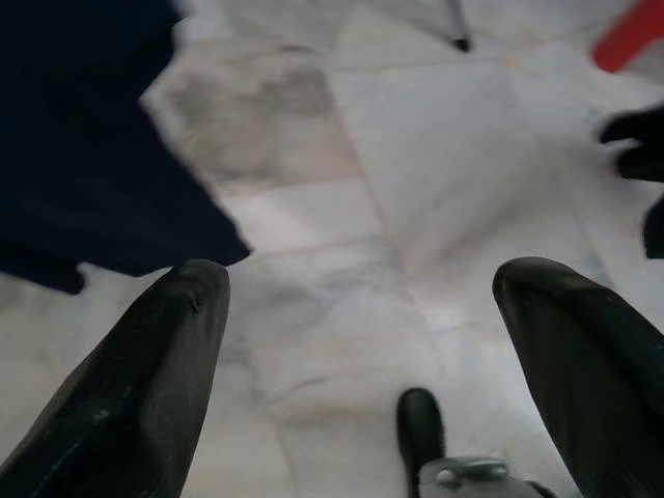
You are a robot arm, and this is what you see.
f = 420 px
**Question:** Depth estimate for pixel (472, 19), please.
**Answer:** roughly 83.8 cm

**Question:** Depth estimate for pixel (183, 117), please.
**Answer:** roughly 80.5 cm

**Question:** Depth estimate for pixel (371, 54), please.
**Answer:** roughly 82.6 cm

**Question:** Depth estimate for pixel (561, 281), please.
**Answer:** roughly 7.9 cm

